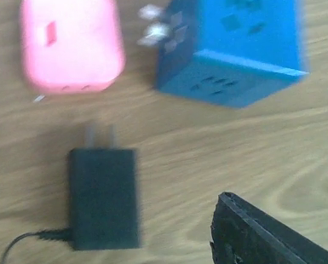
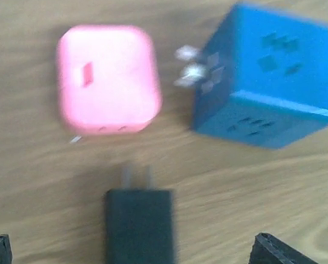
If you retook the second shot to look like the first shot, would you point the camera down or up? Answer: down
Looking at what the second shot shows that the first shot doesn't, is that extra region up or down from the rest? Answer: up
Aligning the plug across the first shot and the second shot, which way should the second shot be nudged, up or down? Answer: up
